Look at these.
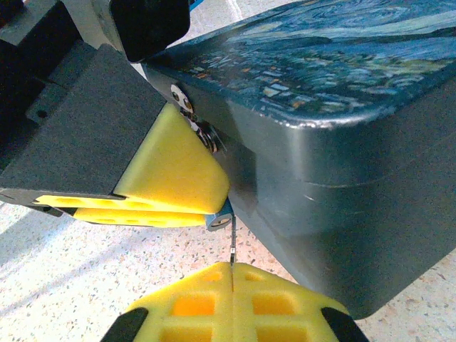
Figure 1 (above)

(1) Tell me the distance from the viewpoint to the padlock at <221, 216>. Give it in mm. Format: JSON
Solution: {"result_mm": 107}
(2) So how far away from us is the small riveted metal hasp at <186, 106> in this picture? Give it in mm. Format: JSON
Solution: {"result_mm": 114}
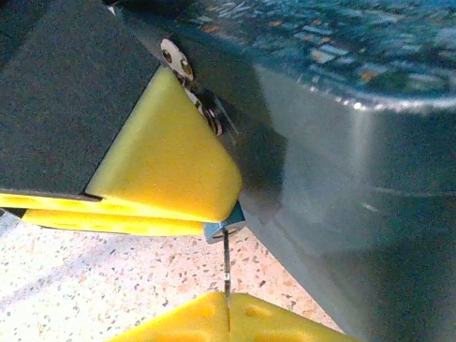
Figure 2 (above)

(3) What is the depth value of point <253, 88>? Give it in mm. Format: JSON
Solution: {"result_mm": 79}
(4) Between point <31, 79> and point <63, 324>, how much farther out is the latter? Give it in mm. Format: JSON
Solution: {"result_mm": 128}
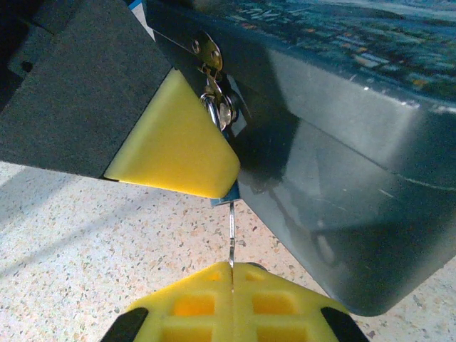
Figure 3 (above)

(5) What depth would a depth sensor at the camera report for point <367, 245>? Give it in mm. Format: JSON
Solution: {"result_mm": 77}
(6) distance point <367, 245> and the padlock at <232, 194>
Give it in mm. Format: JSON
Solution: {"result_mm": 47}
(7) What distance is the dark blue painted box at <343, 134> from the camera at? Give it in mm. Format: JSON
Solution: {"result_mm": 60}
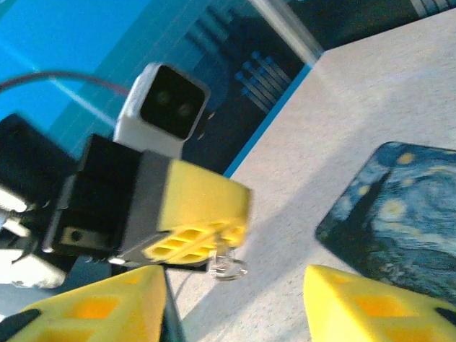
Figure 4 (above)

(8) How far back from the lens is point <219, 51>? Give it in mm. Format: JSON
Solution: {"result_mm": 750}
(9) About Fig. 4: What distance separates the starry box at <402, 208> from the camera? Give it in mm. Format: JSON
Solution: {"result_mm": 233}
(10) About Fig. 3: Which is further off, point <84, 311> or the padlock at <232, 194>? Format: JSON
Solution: {"result": "point <84, 311>"}
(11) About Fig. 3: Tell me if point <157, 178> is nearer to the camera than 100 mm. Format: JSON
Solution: {"result": true}
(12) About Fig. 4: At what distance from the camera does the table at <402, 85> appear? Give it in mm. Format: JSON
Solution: {"result_mm": 440}
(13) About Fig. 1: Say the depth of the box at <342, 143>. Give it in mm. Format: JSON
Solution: {"result_mm": 56}
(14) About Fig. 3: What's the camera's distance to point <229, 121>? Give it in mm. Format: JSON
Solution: {"result_mm": 110}
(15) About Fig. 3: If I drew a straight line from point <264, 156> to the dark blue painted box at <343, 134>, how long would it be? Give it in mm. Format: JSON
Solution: {"result_mm": 46}
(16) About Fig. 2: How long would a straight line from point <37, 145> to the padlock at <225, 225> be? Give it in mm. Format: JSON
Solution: {"result_mm": 51}
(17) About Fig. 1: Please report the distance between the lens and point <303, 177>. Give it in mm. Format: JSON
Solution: {"result_mm": 66}
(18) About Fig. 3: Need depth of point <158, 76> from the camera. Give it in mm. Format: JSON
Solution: {"result_mm": 78}
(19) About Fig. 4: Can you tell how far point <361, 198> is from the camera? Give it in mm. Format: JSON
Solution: {"result_mm": 272}
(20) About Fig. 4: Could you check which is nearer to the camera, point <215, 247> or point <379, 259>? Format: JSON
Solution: {"result": "point <215, 247>"}
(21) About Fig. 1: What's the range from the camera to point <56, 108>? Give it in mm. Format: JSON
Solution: {"result_mm": 87}
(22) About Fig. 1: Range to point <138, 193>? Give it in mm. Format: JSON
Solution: {"result_mm": 86}
